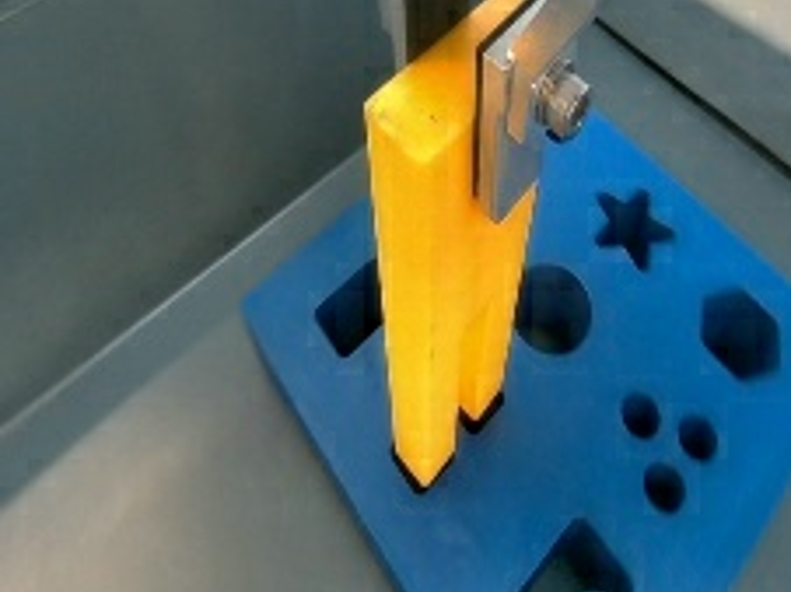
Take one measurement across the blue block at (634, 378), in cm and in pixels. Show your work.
Real span ≈ 23.6 cm
Edge pixels: (371, 537), (788, 287)
Span in the image = √((788 - 371)² + (537 - 287)²) = 486 px
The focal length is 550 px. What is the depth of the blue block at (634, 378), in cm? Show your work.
Distance = focal length × real span / span in the image = 550 × 23.6 / 486 = 26.7 cm
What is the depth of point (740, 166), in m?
0.40
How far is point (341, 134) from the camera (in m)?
0.39
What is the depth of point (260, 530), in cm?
28.2
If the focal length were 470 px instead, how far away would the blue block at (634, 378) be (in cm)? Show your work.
Distance = focal length × real span / span in the image = 470 × 23.6 / 486 = 22.8 cm
